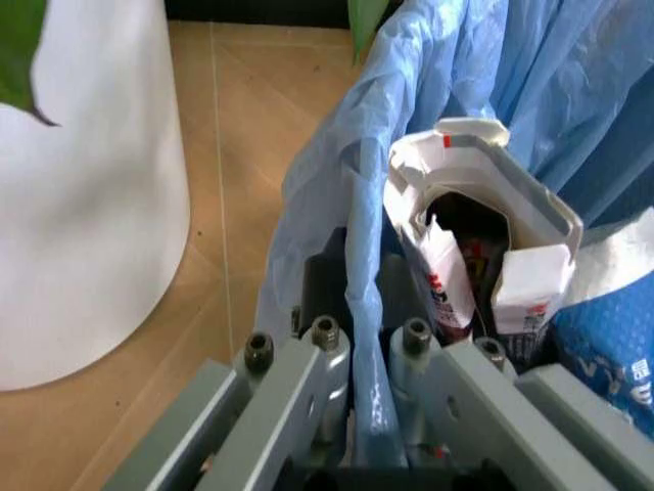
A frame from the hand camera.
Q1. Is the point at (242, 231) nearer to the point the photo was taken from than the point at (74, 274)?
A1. no

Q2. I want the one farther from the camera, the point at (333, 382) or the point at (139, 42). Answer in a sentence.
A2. Of the point at (333, 382) and the point at (139, 42), the more remote from the camera is the point at (139, 42).

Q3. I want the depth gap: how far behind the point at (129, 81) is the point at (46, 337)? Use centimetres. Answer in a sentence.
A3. The range offset of the point at (46, 337) beyond the point at (129, 81) is 6.5 centimeters.

